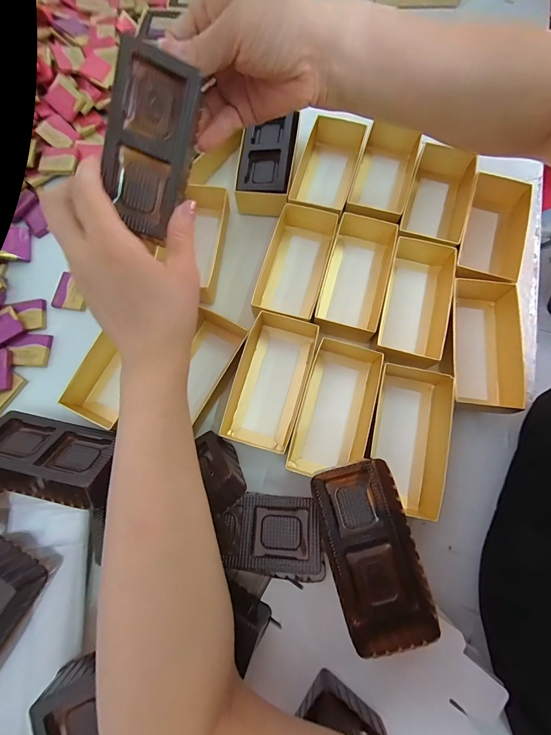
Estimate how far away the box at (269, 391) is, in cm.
27.7
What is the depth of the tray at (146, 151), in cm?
20.4
